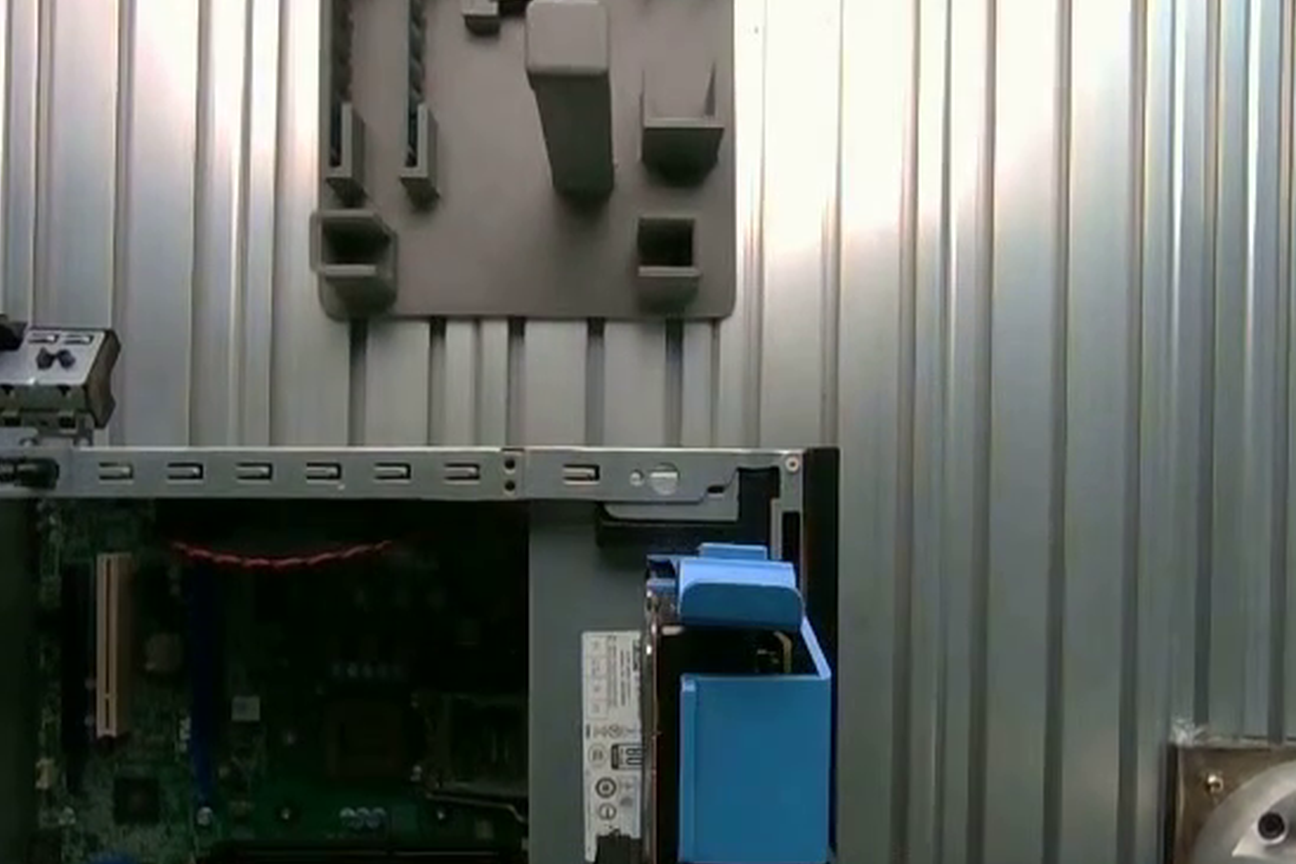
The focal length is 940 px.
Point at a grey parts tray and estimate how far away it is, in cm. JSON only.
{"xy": [584, 114], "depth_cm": 36.8}
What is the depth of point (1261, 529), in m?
0.48
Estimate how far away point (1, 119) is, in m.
0.46
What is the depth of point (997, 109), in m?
0.48
